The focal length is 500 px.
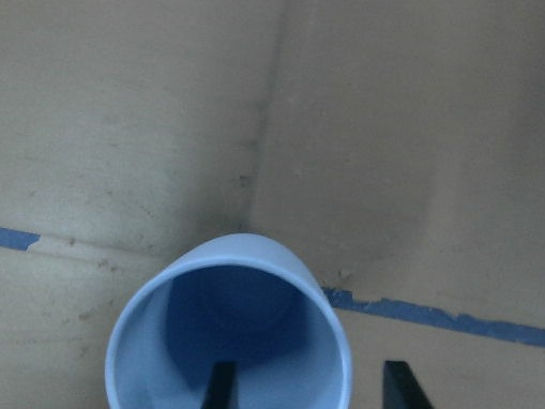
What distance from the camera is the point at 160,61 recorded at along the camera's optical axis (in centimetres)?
24.7

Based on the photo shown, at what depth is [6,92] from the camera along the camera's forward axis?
25.1 centimetres

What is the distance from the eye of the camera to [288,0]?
24.2cm

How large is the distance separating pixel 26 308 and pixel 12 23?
0.147 meters

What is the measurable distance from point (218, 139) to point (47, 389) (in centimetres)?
16.6

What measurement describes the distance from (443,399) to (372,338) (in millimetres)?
52

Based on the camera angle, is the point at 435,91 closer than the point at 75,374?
Yes

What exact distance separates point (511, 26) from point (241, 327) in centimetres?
20.3

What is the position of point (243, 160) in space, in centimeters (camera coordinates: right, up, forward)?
(-1.5, 2.3, 25.3)

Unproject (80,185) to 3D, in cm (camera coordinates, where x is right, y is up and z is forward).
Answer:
(-9.9, 1.0, 25.7)

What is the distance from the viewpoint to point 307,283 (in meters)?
0.165

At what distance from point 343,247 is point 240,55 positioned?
11.1 cm

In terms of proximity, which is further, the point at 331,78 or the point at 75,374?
the point at 75,374

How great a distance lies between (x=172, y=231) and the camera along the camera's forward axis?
0.259 meters

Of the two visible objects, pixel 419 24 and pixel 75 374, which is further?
pixel 75 374

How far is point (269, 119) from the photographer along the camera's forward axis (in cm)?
25.0

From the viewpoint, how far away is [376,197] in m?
0.254

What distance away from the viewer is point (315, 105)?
24.8 cm

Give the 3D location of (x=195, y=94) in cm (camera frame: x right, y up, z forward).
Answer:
(-3.9, 5.5, 24.9)

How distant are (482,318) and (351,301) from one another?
0.070m

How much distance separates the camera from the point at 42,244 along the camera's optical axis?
26.1cm
